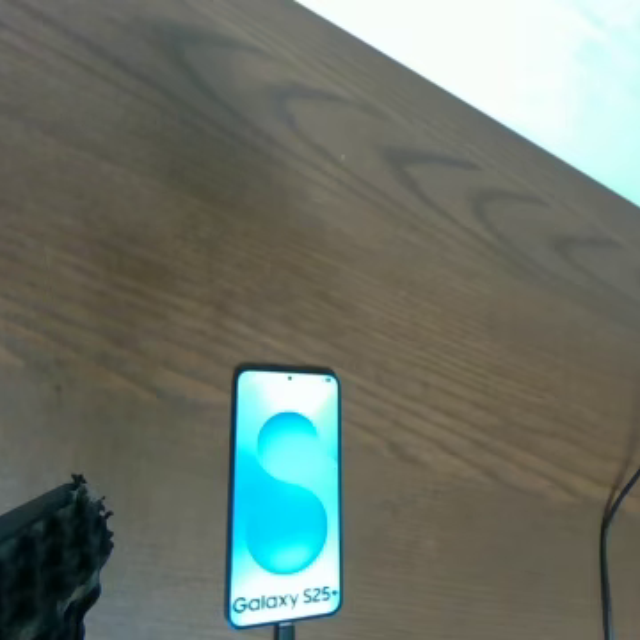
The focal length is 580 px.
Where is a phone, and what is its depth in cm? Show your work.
Pixel: (283, 536)
Endpoints: (230, 496), (340, 496)
Span in pixels = 340 - 230 = 110 px
Actual span ≈ 7.4 cm
Distance = focal length * actual span / span in pixels = 580 * 7.4 / 110 = 39.0 cm
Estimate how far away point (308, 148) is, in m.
0.456
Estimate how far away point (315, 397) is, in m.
0.401
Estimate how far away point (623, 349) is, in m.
0.601
